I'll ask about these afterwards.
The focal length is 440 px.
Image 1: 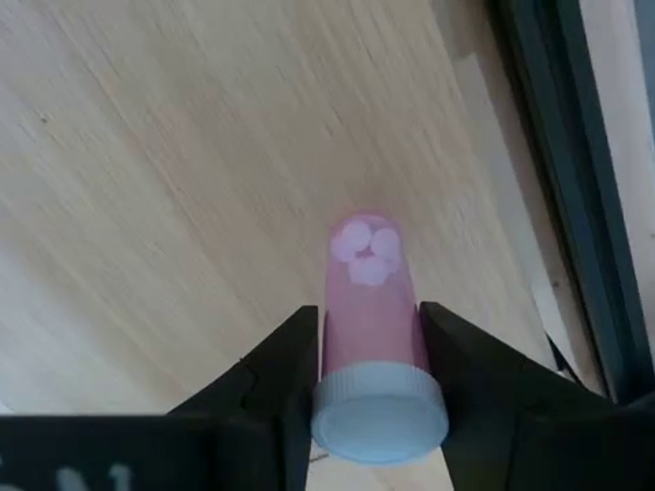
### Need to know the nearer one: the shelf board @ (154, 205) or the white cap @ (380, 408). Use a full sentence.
Looking at the shelf board @ (154, 205) and the white cap @ (380, 408), what sits nearer the lens is the white cap.

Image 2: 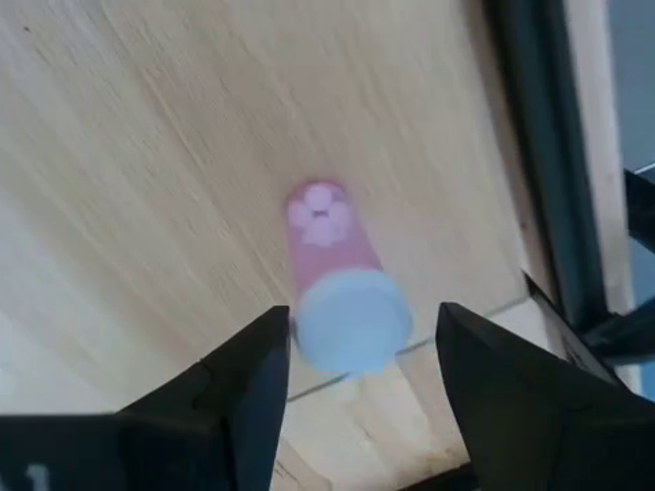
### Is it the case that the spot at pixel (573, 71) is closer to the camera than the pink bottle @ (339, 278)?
No.

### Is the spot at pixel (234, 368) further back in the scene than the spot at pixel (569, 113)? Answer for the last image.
No.

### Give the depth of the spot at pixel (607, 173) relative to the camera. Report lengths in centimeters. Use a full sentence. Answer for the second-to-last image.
The spot at pixel (607, 173) is at a depth of 15.1 centimetres.

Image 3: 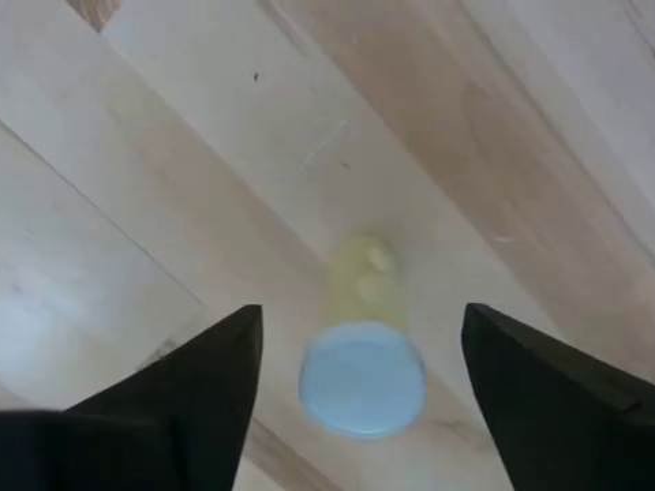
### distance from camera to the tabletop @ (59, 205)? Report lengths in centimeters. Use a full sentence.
From the look of it, the tabletop @ (59, 205) is 14.8 centimetres from the camera.

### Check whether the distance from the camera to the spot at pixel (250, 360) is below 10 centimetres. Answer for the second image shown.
Yes.

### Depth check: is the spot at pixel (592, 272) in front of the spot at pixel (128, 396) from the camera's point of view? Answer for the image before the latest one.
No.

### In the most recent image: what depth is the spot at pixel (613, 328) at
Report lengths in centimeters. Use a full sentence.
Looking through the camera, the spot at pixel (613, 328) is about 15.4 centimetres away.

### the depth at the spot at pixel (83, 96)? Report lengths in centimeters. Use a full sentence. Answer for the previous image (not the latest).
The spot at pixel (83, 96) lies at roughly 11.9 centimetres from the camera.

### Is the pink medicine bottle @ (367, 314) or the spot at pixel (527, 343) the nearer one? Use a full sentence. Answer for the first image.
Looking at the pink medicine bottle @ (367, 314) and the spot at pixel (527, 343), what sits nearer the lens is the pink medicine bottle @ (367, 314).

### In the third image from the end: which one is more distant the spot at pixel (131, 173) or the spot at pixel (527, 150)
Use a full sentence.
Between the spot at pixel (131, 173) and the spot at pixel (527, 150), the object deeper in the scene is the spot at pixel (527, 150).

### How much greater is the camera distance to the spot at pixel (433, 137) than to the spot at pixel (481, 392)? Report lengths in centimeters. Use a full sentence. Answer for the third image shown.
Measured from the camera, the spot at pixel (433, 137) sits behind the spot at pixel (481, 392) by 3.7 centimetres.

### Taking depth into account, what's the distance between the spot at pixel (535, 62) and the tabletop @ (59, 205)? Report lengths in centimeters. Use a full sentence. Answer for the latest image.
A straight line from the spot at pixel (535, 62) to the tabletop @ (59, 205) would be 15.6 centimetres long.

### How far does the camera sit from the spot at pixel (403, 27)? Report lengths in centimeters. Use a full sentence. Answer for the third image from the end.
The spot at pixel (403, 27) has a depth from the camera of 10.8 centimetres.

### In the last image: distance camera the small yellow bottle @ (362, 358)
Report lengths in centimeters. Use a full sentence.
The photo places the small yellow bottle @ (362, 358) at a depth of 9.1 centimetres.

